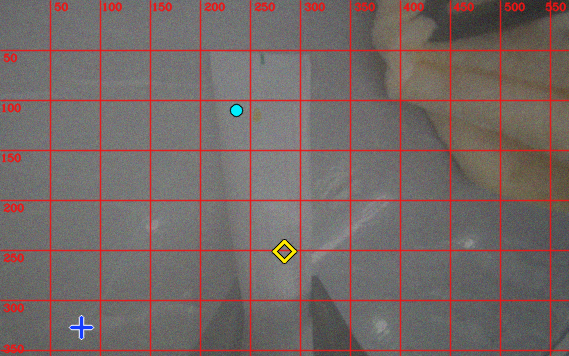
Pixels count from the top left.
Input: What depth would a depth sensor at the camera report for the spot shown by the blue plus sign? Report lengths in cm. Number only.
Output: 8.8
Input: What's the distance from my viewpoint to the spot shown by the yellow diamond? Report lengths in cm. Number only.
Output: 8.9
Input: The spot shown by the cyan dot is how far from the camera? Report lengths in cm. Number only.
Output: 9.8
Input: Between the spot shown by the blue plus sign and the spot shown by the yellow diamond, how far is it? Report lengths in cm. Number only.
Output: 9.6
